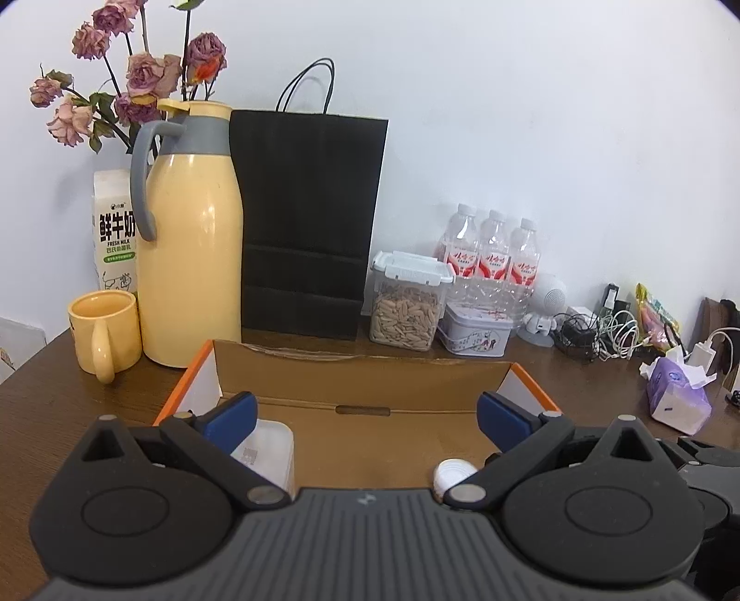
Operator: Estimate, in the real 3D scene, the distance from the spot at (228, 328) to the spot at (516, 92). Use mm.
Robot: They're about 633 mm apart.
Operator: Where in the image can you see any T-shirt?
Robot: This photo doesn't show any T-shirt.
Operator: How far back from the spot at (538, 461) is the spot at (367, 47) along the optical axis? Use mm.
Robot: I'd say 403 mm.
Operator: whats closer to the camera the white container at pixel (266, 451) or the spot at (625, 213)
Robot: It looks like the white container at pixel (266, 451) is nearer.
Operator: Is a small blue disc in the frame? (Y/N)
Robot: N
